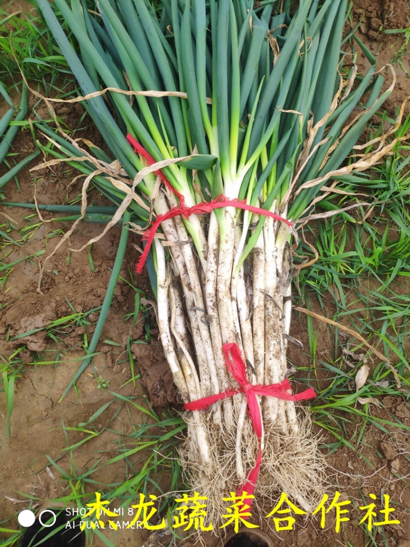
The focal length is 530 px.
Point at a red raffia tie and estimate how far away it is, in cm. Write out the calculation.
Pixel: (252, 406)
Endpoints: (234, 343), (249, 514)
Apparent size = sqrt((249 - 234)^2 + (514 - 343)^2) = 172 px
Actual size: about 29.0 cm
Depth = focal length * actual size / apparent size = 530 * 29.0 / 172 = 89.4 cm
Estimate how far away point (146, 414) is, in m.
1.027
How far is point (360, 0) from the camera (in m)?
1.109
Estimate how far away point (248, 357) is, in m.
0.910
